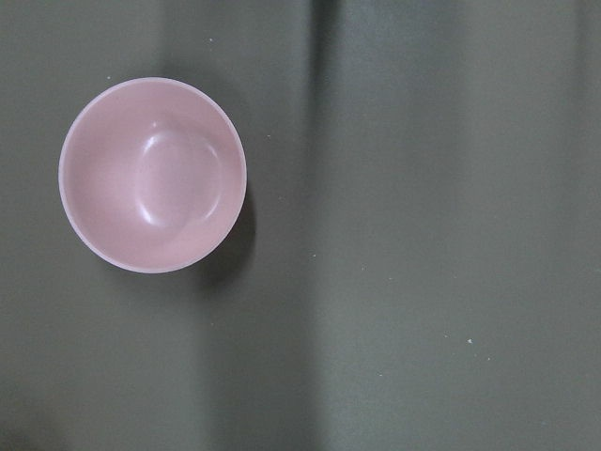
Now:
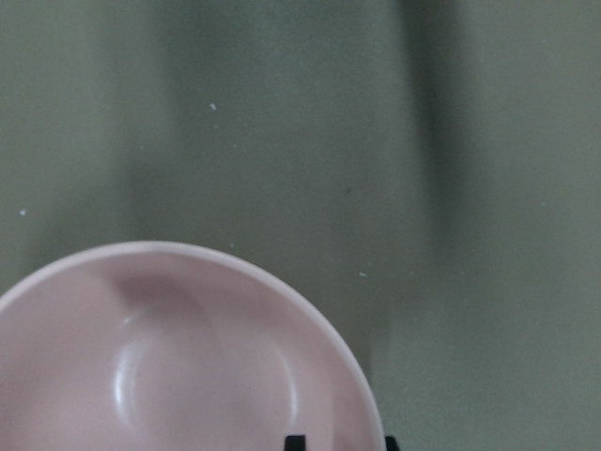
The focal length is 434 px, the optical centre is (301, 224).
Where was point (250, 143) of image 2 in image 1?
[225, 60]
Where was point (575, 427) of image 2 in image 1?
[363, 232]
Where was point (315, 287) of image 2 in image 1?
[244, 138]
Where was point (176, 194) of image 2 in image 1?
[184, 80]
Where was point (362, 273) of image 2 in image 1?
[269, 135]
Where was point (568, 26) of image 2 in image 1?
[393, 26]
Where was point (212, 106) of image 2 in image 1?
[210, 39]
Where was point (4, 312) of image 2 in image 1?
[99, 104]
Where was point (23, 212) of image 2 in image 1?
[108, 77]
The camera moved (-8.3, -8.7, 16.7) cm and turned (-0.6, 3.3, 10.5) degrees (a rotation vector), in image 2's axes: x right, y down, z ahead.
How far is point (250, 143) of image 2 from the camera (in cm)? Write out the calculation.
Match in image 1: (225, 60)
Lens distortion: small
With the camera's turn undone = (225, 60) rotated by (0.6, -3.3, -10.5) degrees = (169, 72)
Disparity in x = 169 − 250 = -81 px
Pixels from centre = 169 − 301 = -132 px
Depth = (focal length × move right − pixels from centre × move ahead) / disparity = (434 × (-8.3) − (-132) × 16.7) / (-81) = (-3602.2 − (-2204.4)) / (-81) = -1397.8 / (-81) = 17.3 cm
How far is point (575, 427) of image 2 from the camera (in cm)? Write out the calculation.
Match in image 1: (363, 232)
Lens distortion: small
With the camera's turn undone = (363, 232) rotated by (0.6, -3.3, -10.5) degrees = (338, 218)
Disparity in x = 338 − 575 = -237 px
Pixels from centre = 338 − 301 = 37 px
Depth = (focal length × move right − pixels from centre × move ahead) / disparity = (434 × (-8.3) − 37 × 16.7) / (-237) = (-3602.2 − 617.9) / (-237) = -4220.1 / (-237) = 17.8 cm
